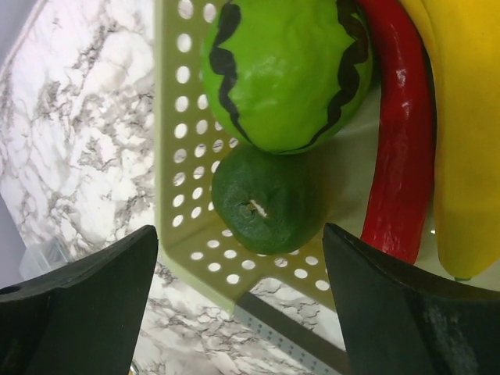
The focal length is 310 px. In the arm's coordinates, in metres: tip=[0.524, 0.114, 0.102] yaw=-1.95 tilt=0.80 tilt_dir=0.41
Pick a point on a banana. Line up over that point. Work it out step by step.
Banana: pixel (458, 30)
Where the gripper would land: (264, 214)
Error right in the picture ≈ 0.075 m
Error up in the picture ≈ 0.082 m
Picture right, in the arm's axes = (cos(yaw), sin(yaw)) = (cos(-1.95), sin(-1.95)) = (-0.370, -0.929)
Picture up, in the arm's axes = (-sin(yaw), cos(yaw)) = (0.929, -0.370)
Move = error right × picture right + error up × picture up = 0.075 × (-0.370, -0.929) + 0.082 × (0.929, -0.370) = (0.048, -0.100) m
Goal = tip + move = (0.524, 0.114) + (0.048, -0.100) = (0.572, 0.014) m
Length of the move = √(0.048² + (-0.100)²) = 0.111 m
Lined up already (within 0.02 m)? 0.111 ≥ 0.02, so no
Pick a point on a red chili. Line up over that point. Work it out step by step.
Red chili: pixel (403, 179)
Where the gripper would land: (264, 214)
Error right in the picture ≈ 0.062 m
Error up in the picture ≈ 0.024 m
Picture right, in the arm's axes = (cos(yaw), sin(yaw)) = (cos(-1.95), sin(-1.95)) = (-0.370, -0.929)
Picture up, in the arm's axes = (-sin(yaw), cos(yaw)) = (0.929, -0.370)
Move = error right × picture right + error up × picture up = 0.062 × (-0.370, -0.929) + 0.024 × (0.929, -0.370) = (-0.001, -0.066) m
Goal = tip + move = (0.524, 0.114) + (-0.001, -0.066) = (0.523, 0.048) m
Length of the move = √((-0.001)² + (-0.066)²) = 0.066 m
Lined up already (within 0.02 m)? 0.066 ≥ 0.02, so no
